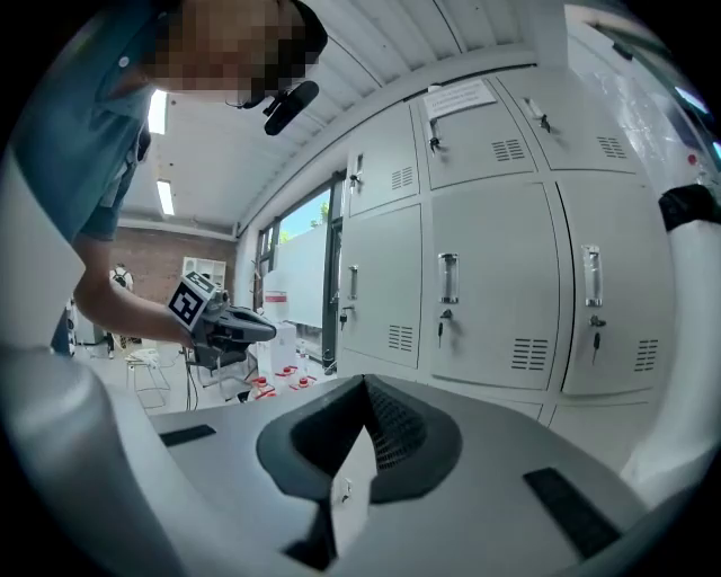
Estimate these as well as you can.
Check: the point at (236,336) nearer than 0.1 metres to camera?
Nope
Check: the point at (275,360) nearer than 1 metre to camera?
Nope
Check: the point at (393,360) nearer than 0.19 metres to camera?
Nope
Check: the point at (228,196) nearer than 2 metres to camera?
Nope
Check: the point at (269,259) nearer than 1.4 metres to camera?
Nope
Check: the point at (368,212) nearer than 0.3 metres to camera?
Nope
